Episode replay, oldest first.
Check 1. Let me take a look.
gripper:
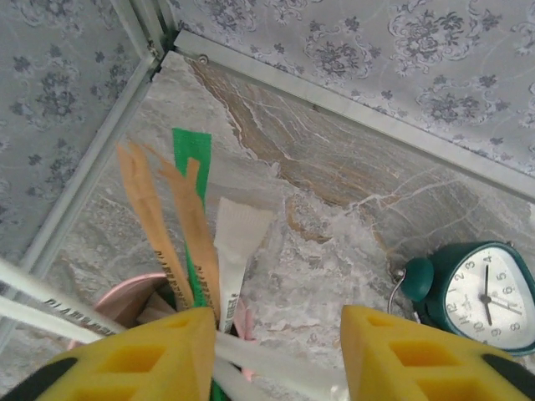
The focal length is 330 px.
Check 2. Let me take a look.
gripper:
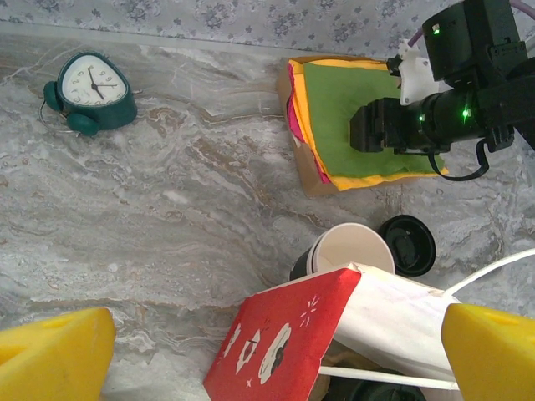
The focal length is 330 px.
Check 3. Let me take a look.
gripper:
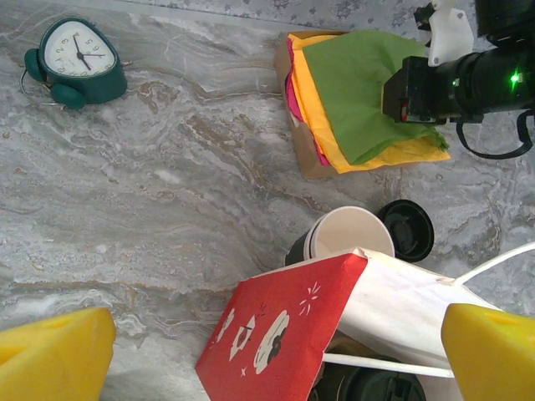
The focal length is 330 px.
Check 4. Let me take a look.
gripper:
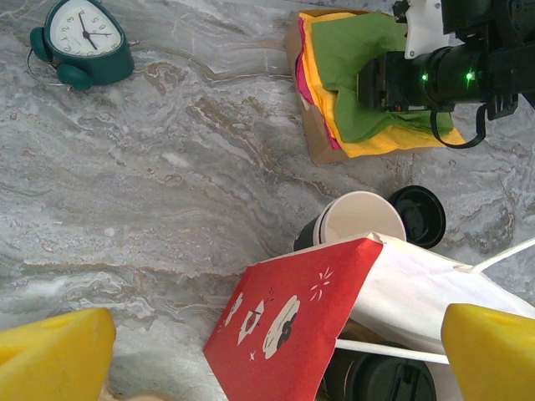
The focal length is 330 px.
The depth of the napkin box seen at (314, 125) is 43.4 centimeters.
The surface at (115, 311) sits 35.1 centimeters from the camera.
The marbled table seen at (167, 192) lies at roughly 39.8 centimeters from the camera.
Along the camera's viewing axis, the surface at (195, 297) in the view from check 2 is 40.0 centimeters out.
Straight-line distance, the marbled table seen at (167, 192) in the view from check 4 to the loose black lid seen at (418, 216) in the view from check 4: 34.8 centimeters.
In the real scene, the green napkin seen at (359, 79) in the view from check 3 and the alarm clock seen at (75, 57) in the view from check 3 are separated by 37.4 centimeters, point to point.
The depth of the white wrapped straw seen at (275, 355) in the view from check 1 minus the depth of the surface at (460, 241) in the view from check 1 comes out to -16.5 centimeters.
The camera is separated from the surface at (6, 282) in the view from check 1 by 12.8 centimeters.
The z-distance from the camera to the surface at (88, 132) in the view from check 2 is 40.4 centimeters.
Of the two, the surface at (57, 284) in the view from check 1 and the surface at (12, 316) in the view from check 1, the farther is the surface at (57, 284) in the view from check 1.
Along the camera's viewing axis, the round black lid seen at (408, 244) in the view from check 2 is 49.0 centimeters out.
